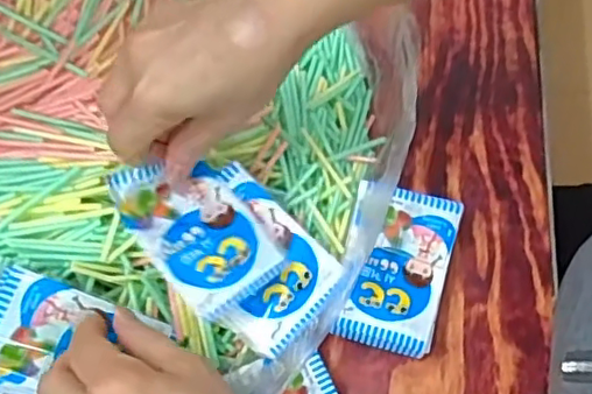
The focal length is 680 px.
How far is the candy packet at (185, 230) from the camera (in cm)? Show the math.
Edges: (124, 166), (230, 306)
Actual span ≈ 10.5 cm
Apparent span = √((230 − 124)² + (306 − 166)²) = 176 px
Distance = focal length × actual span / apparent span = 680 × 10.5 / 176 = 40.6 cm
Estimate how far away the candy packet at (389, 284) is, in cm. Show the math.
Edges: (416, 191), (376, 349)
Actual span ≈ 10.6 cm
Apparent span = √((416 − 376)² + (349 − 191)²) = 163 px
Distance = focal length × actual span / apparent span = 680 × 10.6 / 163 = 44.2 cm
